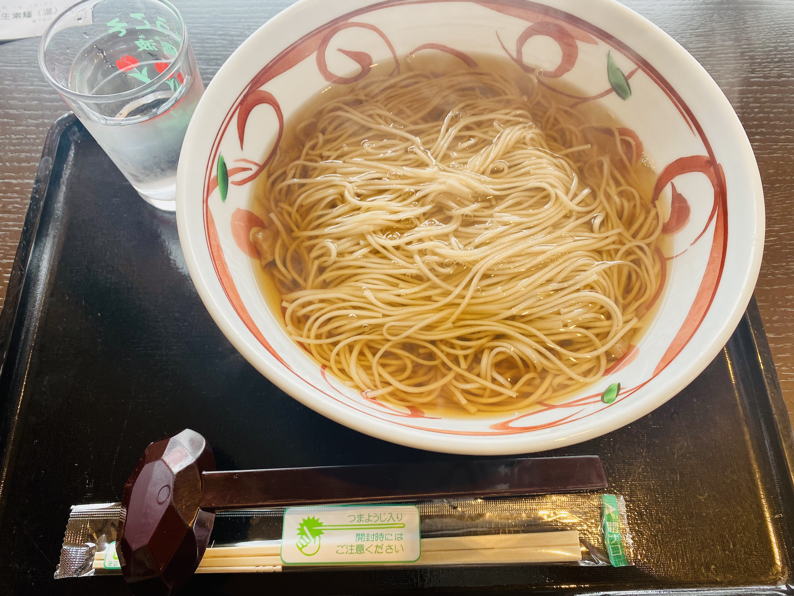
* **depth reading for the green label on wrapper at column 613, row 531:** 0.233 meters
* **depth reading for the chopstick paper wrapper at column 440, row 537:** 0.231 meters
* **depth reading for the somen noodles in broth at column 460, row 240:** 0.292 meters
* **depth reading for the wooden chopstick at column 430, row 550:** 0.228 meters
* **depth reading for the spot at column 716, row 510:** 0.239 meters
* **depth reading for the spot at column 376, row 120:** 0.320 meters
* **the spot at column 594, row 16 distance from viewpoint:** 0.262 meters
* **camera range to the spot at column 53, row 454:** 0.250 meters
